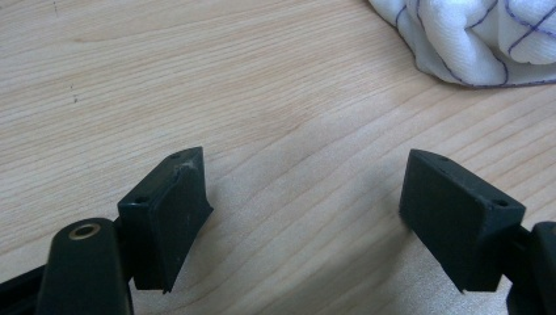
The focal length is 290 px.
Is the cloth at x=472, y=40 less than 0.2m out from the lens? (yes/no) Answer: Yes
Could you estimate how far point x=269, y=19 is from the camera? Answer: About 0.151m
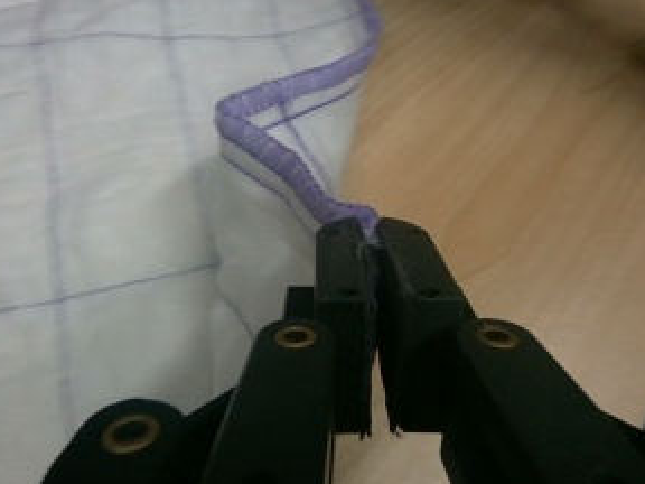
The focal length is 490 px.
Is the cloth at x=50, y=178 less than 0.09m out from the lens? (yes/no) Answer: No
Could you estimate how far point x=576, y=23 is from the camera? Answer: About 0.240m
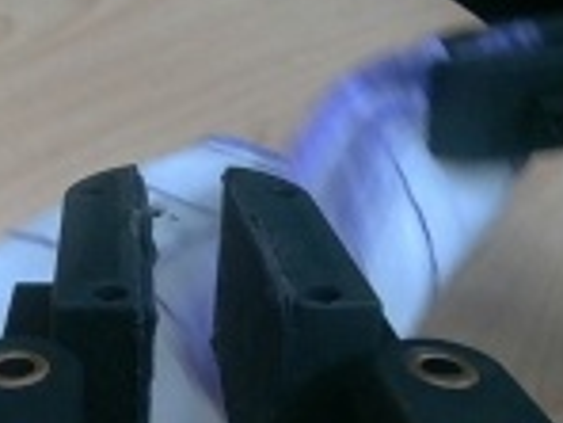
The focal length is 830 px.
Is point x=317, y=306 less than 0.05m out from the lens? (yes/no) Answer: No
Could you estimate how far point x=530, y=306 is from the camera? Answer: About 0.312m
